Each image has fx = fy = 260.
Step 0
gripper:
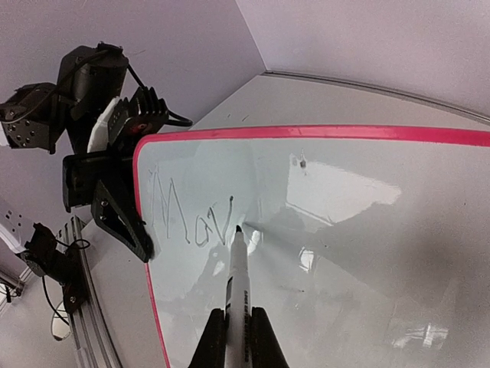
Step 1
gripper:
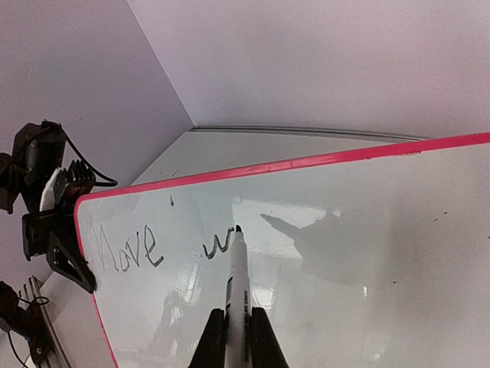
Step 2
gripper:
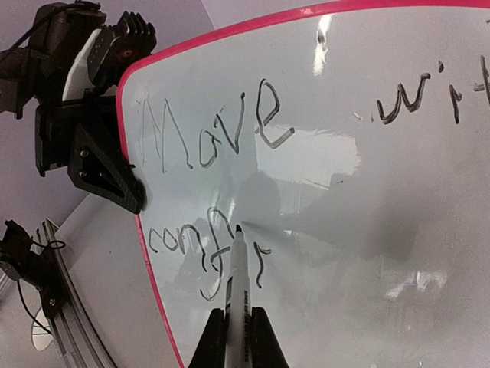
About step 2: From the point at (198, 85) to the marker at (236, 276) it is 101mm.
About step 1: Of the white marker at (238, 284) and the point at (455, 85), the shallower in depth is the white marker at (238, 284).
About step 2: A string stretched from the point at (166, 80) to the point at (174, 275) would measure 138mm.
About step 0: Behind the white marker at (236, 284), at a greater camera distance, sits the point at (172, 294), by 93mm.
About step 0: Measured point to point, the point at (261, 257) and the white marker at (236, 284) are 36mm apart.
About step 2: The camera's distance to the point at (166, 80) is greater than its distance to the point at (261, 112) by 21mm.
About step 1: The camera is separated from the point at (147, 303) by 200mm.
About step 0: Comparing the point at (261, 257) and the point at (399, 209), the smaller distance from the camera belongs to the point at (399, 209).
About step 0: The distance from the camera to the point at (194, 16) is 630mm.
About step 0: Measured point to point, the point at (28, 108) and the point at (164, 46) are 498mm apart.
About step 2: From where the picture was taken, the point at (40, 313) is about 382mm away.
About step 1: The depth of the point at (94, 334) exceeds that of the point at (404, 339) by 279mm.
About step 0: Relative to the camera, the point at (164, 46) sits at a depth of 620mm.
